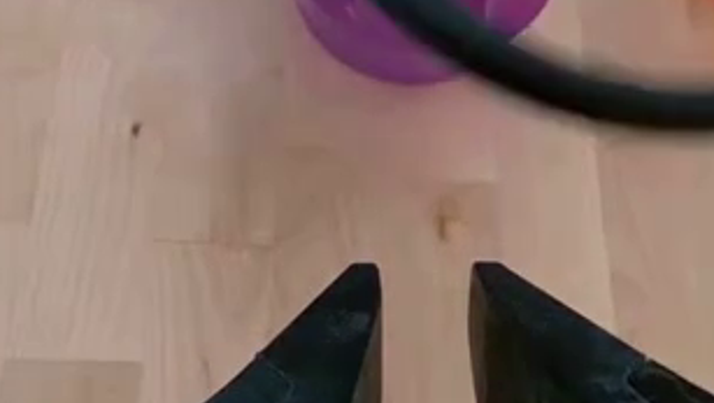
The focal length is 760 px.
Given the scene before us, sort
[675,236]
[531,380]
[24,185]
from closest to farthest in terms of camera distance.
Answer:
1. [531,380]
2. [24,185]
3. [675,236]

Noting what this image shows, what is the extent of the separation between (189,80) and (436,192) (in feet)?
0.38

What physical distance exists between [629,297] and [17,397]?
0.791ft

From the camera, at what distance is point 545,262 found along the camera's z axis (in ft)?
1.04

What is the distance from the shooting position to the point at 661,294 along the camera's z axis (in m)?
0.32

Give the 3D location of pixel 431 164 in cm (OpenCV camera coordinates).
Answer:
(3.2, -1.6, 32.4)

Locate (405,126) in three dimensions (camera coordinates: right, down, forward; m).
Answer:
(0.021, -0.033, 0.329)

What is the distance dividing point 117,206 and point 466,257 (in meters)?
0.14

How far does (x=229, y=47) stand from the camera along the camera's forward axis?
1.079ft

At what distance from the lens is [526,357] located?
0.263 ft

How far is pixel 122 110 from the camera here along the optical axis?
1.021 feet

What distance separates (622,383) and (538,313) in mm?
18

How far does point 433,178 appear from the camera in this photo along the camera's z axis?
322 mm

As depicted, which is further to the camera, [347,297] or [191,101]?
[191,101]

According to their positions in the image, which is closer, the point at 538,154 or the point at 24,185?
the point at 24,185

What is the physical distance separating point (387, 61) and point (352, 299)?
0.24m

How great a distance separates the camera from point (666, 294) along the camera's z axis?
1.050ft

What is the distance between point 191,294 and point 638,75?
230 millimetres

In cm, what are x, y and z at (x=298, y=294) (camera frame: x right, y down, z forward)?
(-2.3, 3.6, 29.6)

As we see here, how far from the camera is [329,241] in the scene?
0.30m

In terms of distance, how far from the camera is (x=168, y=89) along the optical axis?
1.041 feet

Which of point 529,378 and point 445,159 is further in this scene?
point 445,159

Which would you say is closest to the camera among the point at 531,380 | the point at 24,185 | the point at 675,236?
the point at 531,380
